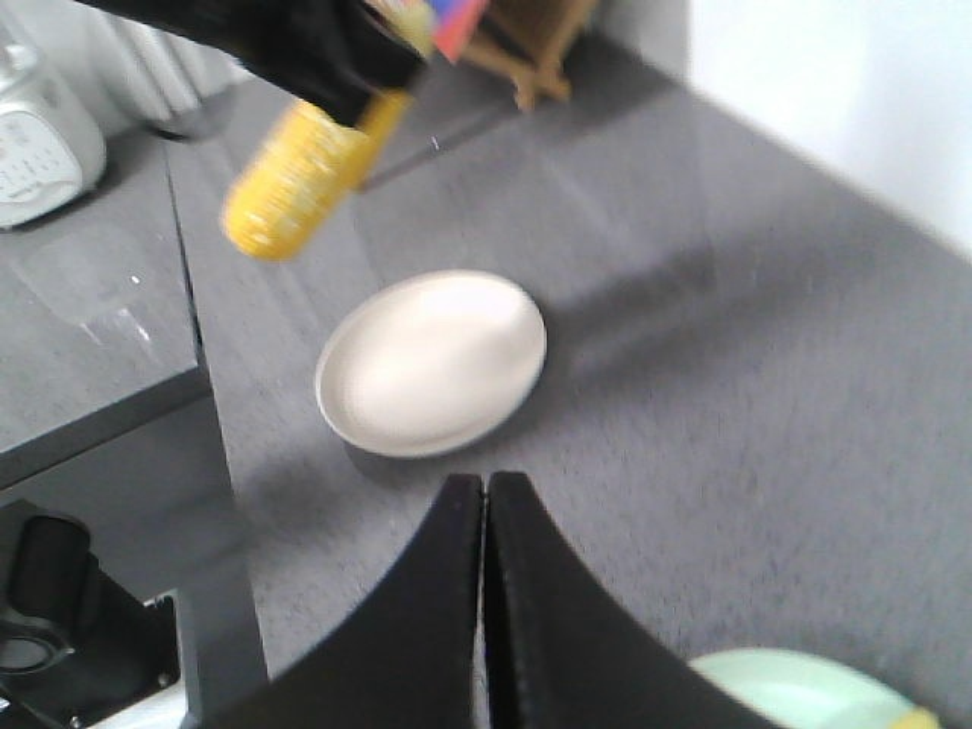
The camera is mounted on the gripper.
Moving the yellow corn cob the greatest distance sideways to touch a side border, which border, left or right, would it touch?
Right.
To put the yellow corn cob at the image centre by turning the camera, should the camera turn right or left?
Left.
